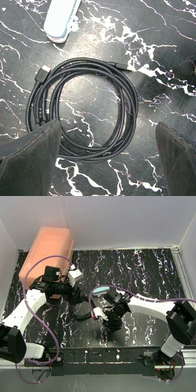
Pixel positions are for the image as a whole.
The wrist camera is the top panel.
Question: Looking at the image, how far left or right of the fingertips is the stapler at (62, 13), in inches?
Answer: 2.4 inches left, approximately.

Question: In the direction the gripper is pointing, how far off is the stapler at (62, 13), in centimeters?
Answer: About 16.7 centimeters.

